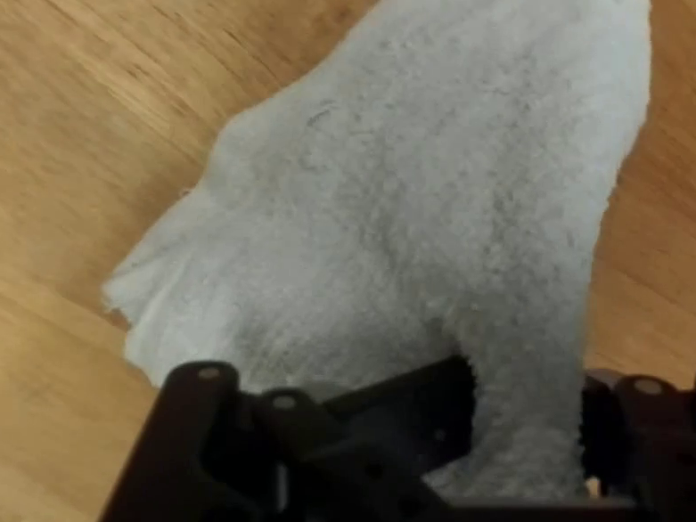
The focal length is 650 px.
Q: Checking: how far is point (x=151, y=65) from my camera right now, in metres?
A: It's roughly 0.227 metres from the lens.
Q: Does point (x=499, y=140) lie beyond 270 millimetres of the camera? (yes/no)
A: No
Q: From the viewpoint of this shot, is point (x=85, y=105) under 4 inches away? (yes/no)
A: No
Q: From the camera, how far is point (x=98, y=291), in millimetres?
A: It's roughly 232 millimetres from the lens.
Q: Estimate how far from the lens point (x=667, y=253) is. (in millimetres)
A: Looks like 279 millimetres.
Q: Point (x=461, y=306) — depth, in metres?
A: 0.147 metres from the camera.
